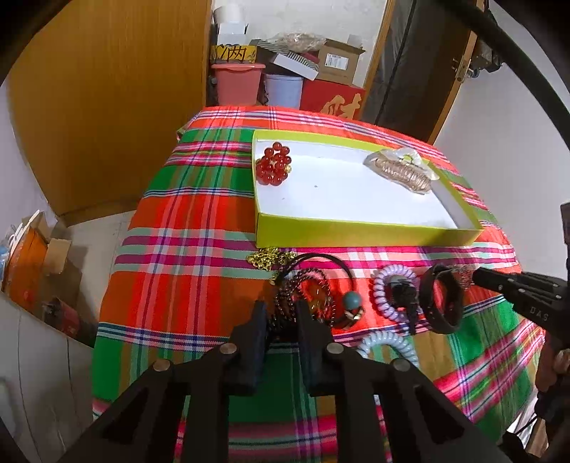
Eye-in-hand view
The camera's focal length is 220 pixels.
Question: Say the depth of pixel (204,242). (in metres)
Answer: That's 0.161 metres.

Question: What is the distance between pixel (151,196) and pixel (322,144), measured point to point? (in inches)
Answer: They're about 8.1 inches apart.

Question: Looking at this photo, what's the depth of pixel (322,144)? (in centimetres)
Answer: Its depth is about 25.0 centimetres.

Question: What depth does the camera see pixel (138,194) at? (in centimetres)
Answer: Its depth is about 73.2 centimetres.

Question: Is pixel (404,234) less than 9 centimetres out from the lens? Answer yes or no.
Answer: No.

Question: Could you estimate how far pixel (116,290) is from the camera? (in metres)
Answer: Somewhere near 0.124 metres.

